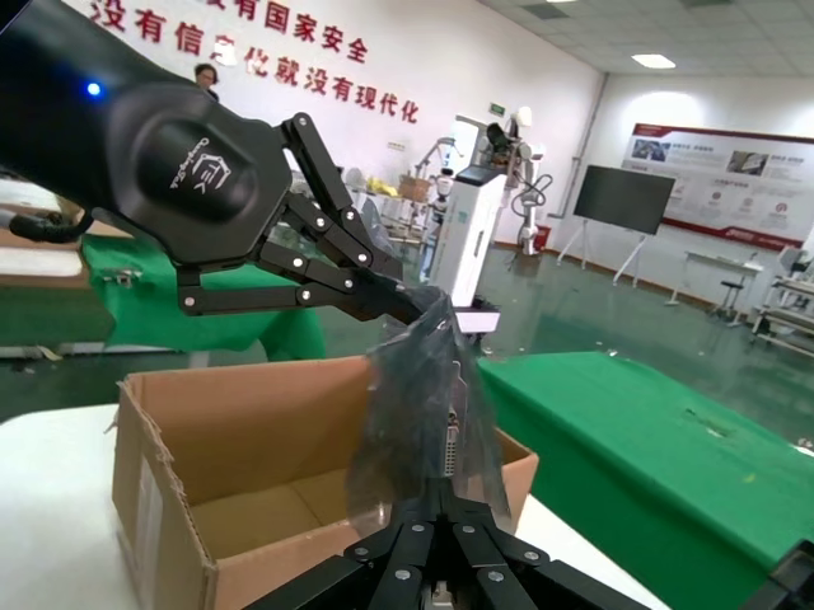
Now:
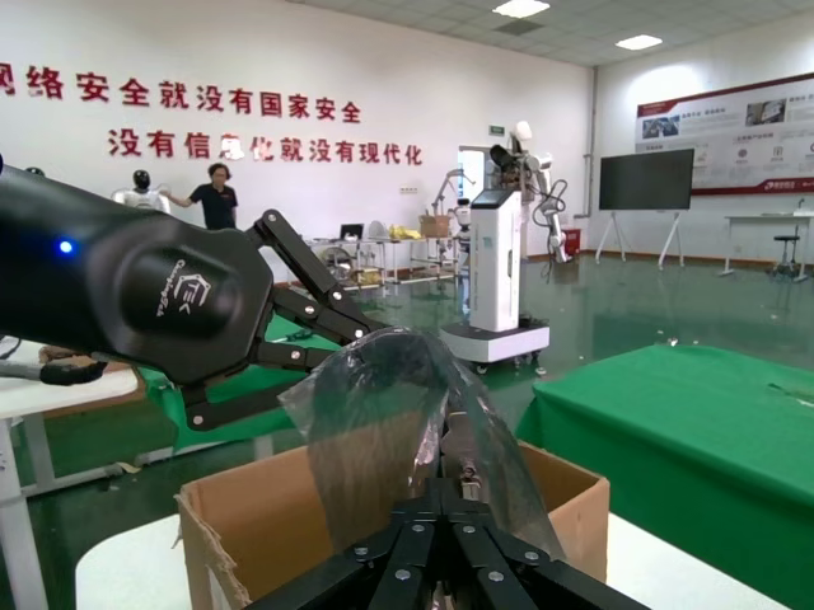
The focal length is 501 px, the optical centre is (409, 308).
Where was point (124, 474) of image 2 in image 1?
[42, 359]
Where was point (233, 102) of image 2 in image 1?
[237, 3]
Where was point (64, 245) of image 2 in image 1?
[92, 87]
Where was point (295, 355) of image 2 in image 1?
[297, 262]
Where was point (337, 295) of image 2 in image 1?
[350, 215]
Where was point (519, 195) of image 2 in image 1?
[504, 178]
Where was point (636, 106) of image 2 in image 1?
[634, 123]
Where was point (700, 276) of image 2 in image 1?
[647, 300]
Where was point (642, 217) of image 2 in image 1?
[611, 232]
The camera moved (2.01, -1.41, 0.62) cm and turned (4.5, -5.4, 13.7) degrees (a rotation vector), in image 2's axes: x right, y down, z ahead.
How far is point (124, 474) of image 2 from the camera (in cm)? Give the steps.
Match in image 1: (42, 359)
Lens distortion: small
With the camera's turn undone = (42, 359) rotated by (-4.5, 5.4, -13.7) degrees = (130, 471)
Parallax in x = 130 - 124 = 6 px, too small to triangulate
Estimated depth ≈ 215.6 cm
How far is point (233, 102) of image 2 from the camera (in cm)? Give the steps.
Match in image 1: (237, 3)
Lens distortion: small
With the camera's turn undone = (237, 3) rotated by (-4.5, 5.4, -13.7) degrees = (236, 103)
Parallax in x = 236 - 233 = 3 px, too small to triangulate
Estimated depth ≈ 523.7 cm
